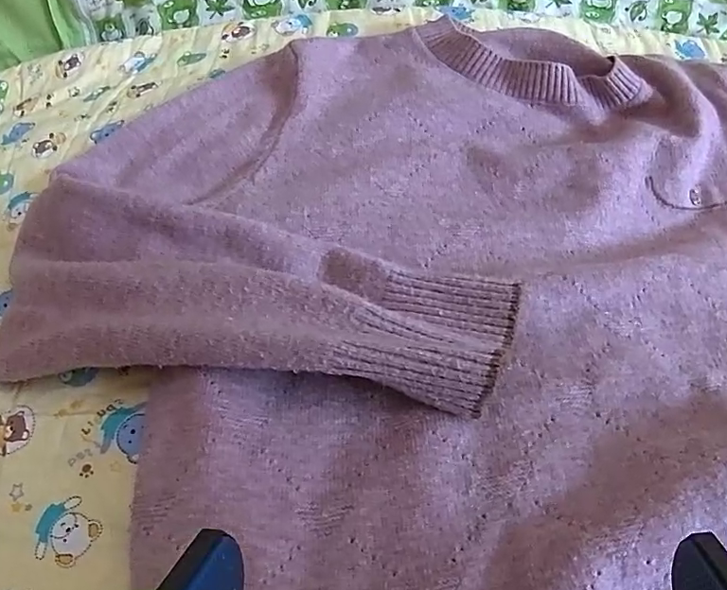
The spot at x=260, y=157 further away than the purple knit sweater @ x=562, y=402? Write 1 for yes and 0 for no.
1
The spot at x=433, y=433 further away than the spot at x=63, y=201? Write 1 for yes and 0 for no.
0
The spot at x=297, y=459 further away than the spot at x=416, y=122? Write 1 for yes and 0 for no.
0
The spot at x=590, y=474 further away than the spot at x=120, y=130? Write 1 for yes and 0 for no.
0
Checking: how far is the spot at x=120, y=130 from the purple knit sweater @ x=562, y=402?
14.5 inches
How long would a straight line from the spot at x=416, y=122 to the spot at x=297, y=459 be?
9.7 inches
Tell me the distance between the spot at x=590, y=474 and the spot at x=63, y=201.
13.2 inches
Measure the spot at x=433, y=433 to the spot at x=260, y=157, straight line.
8.9 inches
